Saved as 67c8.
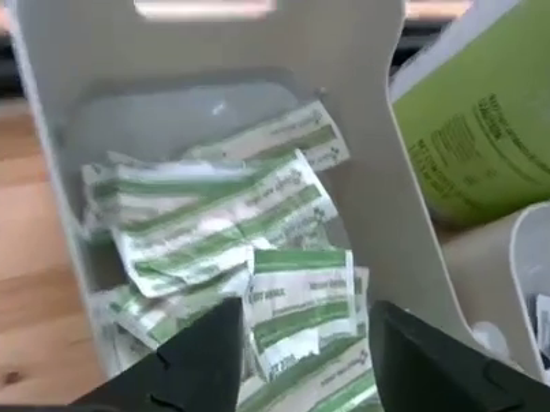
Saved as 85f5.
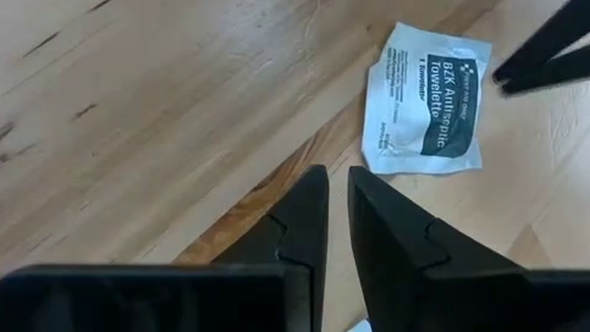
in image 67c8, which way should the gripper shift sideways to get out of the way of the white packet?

Right

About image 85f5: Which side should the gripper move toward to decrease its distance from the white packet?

Right

